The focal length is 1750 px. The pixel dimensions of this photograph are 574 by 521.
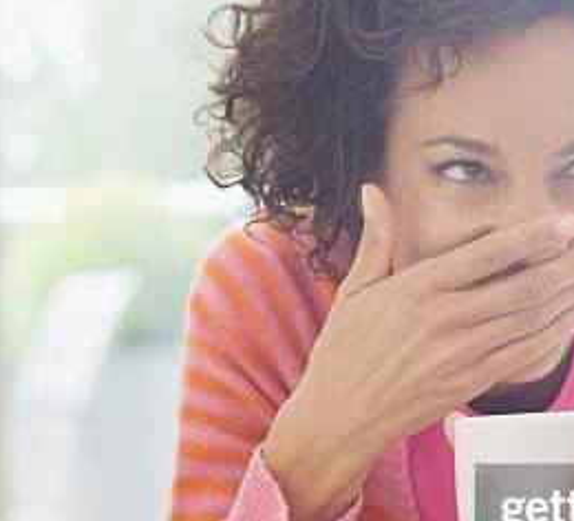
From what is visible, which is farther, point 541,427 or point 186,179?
point 186,179

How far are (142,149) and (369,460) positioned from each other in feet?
5.97

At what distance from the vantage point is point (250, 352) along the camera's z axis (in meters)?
1.08

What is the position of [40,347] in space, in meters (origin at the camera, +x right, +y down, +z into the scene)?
(-0.37, 0.13, 2.67)

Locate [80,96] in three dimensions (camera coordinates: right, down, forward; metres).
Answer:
(-0.31, -0.25, 2.69)

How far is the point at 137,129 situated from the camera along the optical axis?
106 inches

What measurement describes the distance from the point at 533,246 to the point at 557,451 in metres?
0.14

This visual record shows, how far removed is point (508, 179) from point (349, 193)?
0.43ft

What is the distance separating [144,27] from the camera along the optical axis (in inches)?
106

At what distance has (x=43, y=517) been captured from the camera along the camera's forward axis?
2663 mm

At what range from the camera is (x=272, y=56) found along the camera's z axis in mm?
1046

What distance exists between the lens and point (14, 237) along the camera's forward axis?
2671 millimetres

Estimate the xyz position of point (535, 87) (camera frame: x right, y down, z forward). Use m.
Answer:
(0.13, -0.09, 0.93)

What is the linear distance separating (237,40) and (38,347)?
5.42ft

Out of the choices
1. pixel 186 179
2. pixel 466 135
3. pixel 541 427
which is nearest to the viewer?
pixel 541 427

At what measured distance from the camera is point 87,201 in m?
2.69

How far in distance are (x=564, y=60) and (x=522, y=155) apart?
7 centimetres

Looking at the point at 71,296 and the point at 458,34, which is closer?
the point at 458,34

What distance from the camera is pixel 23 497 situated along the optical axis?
8.75 feet

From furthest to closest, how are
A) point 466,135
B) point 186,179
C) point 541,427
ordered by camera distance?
1. point 186,179
2. point 466,135
3. point 541,427

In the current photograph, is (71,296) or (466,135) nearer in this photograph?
(466,135)

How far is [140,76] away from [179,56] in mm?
69

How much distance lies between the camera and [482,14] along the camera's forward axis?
93cm
